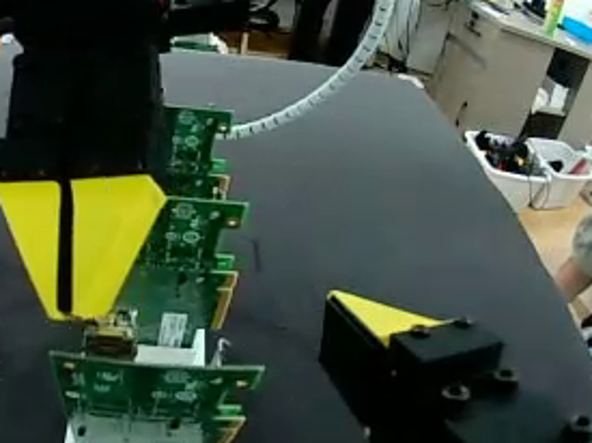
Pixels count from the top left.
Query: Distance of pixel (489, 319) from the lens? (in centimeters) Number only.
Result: 39.2
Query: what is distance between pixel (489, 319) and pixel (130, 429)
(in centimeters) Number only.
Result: 33.6
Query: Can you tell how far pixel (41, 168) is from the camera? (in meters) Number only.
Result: 0.103
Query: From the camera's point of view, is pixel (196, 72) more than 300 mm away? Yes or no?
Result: Yes.
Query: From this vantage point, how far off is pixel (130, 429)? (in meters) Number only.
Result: 0.162
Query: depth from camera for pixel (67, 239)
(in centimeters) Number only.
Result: 10.6
